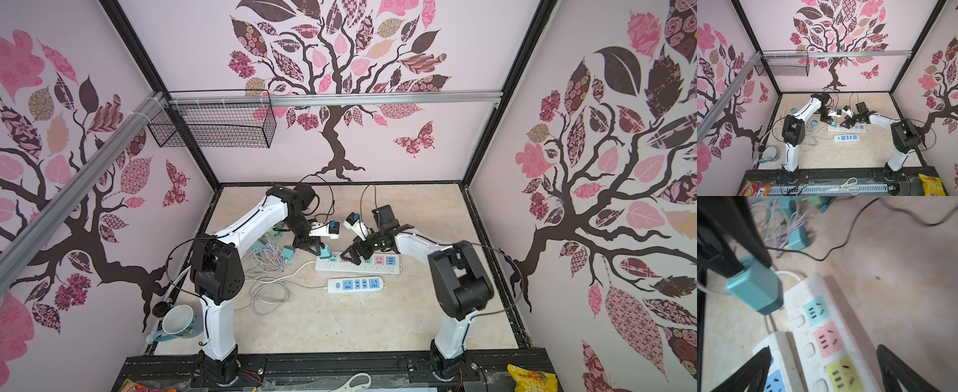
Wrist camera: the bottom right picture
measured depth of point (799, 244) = 9.7 inches
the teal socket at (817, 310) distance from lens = 6.7 inches
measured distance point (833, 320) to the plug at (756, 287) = 4.1 inches
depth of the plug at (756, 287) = 3.5 inches
